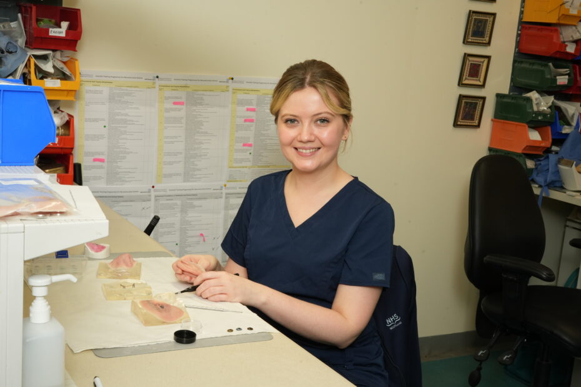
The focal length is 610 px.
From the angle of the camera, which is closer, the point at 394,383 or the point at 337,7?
the point at 394,383

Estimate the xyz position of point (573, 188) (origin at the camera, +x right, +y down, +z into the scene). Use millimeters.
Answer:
(1401, -23, 3004)

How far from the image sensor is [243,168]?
2.68 meters

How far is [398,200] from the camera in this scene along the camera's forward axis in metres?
3.08

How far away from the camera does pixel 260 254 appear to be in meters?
1.65

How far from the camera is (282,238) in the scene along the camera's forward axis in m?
1.63

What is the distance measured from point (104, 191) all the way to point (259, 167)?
0.68 meters

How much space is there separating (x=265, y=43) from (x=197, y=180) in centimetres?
65

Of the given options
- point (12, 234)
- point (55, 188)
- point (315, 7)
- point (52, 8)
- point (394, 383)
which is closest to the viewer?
point (12, 234)

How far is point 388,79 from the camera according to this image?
2.93m

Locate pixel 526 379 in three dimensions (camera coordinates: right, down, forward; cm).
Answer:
(119, 94, 305)

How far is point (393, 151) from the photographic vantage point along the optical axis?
3.02 m

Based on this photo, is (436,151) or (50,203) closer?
(50,203)

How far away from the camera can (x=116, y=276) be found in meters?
1.44

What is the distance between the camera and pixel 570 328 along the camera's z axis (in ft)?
7.34

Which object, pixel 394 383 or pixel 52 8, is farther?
pixel 52 8

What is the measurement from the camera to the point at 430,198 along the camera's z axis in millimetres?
3174

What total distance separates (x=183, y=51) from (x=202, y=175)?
1.72 feet

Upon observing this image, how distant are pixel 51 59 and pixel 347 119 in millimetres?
1077

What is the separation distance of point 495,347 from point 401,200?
1123mm

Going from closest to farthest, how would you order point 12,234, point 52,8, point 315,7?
point 12,234, point 52,8, point 315,7

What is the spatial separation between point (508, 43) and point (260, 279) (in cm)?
219

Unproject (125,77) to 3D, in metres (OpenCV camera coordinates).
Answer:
(-0.64, -0.45, 2.36)
